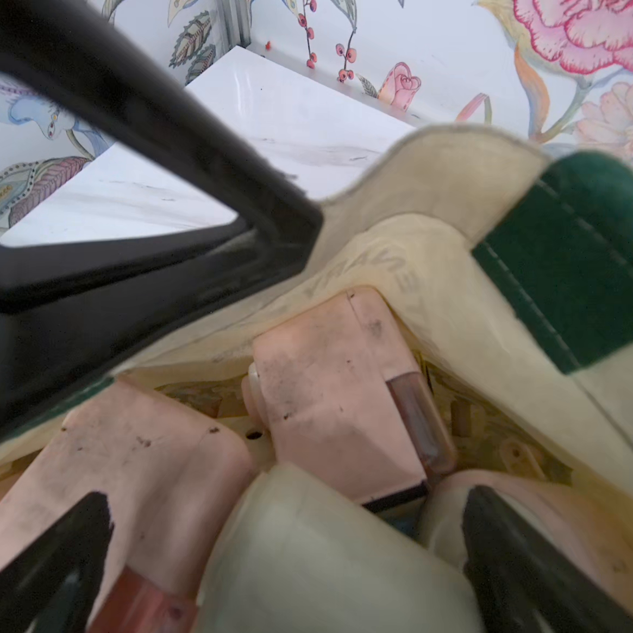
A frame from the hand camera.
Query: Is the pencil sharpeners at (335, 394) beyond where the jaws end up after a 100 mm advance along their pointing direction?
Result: nope
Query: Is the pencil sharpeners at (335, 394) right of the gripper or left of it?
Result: right
